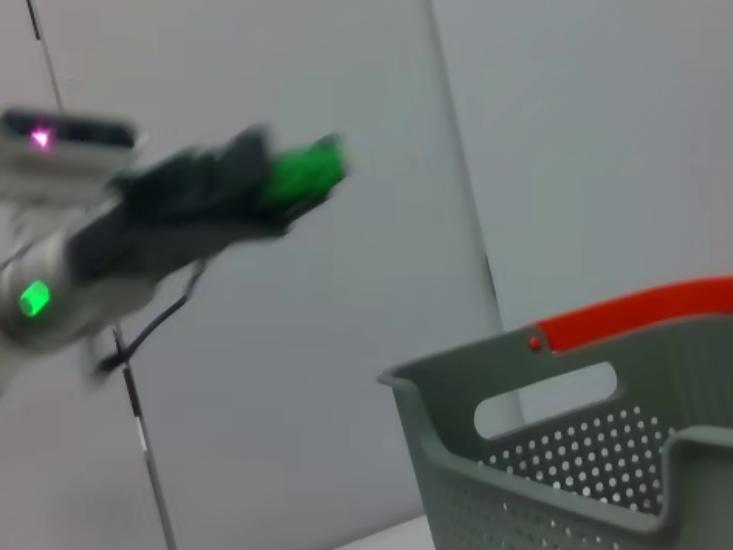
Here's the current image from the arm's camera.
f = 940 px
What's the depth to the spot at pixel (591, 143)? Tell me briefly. The spot at pixel (591, 143) has a depth from the camera of 77.9 cm.
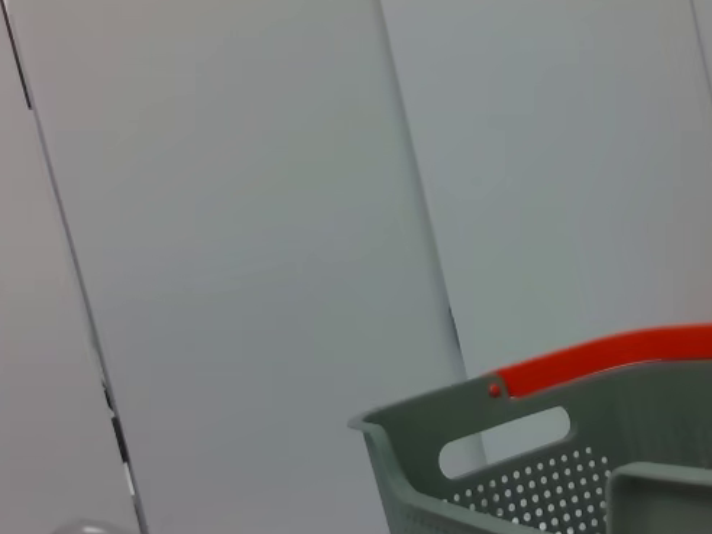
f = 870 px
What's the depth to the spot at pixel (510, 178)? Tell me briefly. The spot at pixel (510, 178) has a depth from the camera of 83.3 cm.
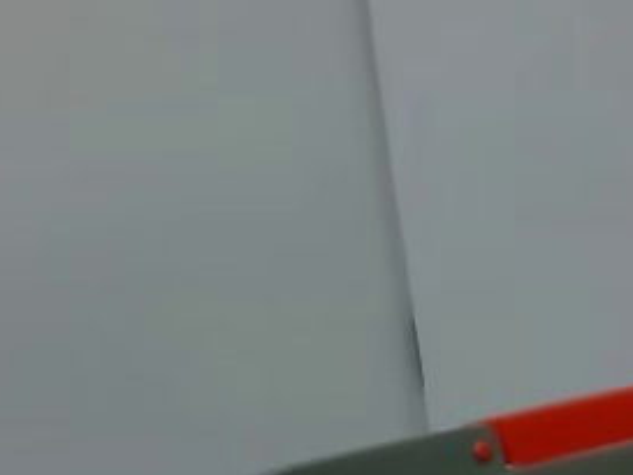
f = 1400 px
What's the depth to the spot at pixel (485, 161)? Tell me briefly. The spot at pixel (485, 161) has a depth from the camera of 87.3 cm.
